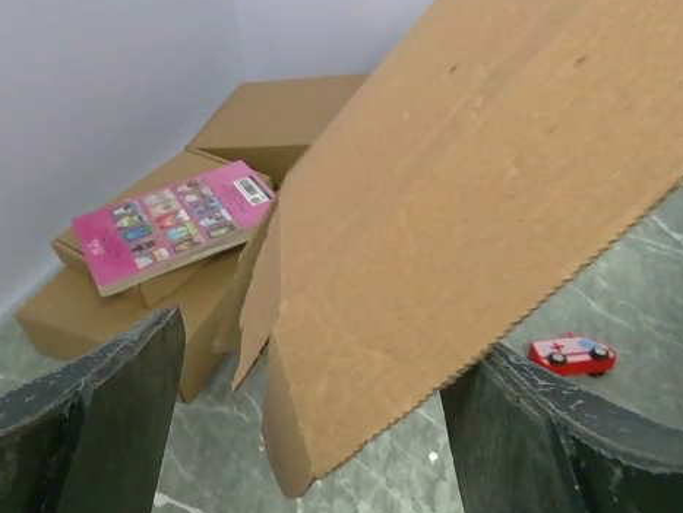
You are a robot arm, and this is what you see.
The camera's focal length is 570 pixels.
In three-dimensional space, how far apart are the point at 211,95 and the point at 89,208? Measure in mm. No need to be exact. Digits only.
286
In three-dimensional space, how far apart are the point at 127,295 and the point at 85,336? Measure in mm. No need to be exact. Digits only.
53
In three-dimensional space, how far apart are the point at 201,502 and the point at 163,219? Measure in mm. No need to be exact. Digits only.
272
